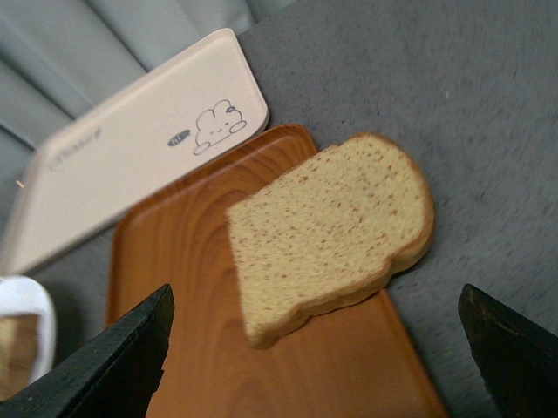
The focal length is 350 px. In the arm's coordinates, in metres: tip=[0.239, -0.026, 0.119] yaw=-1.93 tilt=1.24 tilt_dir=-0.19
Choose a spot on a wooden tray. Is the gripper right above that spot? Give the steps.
Wooden tray: pixel (351, 363)
Going straight down, the gripper lands at: (388, 385)
Error right in the image ≈ -0.019 m
Error up in the image ≈ 0.013 m
Image right, in the arm's axes = (cos(yaw), sin(yaw)) = (cos(-1.93), sin(-1.93)) = (-0.352, -0.936)
Image up, in the arm's axes = (-sin(yaw), cos(yaw)) = (0.936, -0.352)
Move = error right × image right + error up × image up = -0.019 × (-0.352, -0.936) + 0.013 × (0.936, -0.352) = (0.019, 0.013) m
Goal = tip + move = (0.239, -0.026) + (0.019, 0.013) = (0.258, -0.013) m
Length of the move = √(0.019² + 0.013²) = 0.023 m
Lined up (within 0.02 m)? 0.023 ≥ 0.02, so no
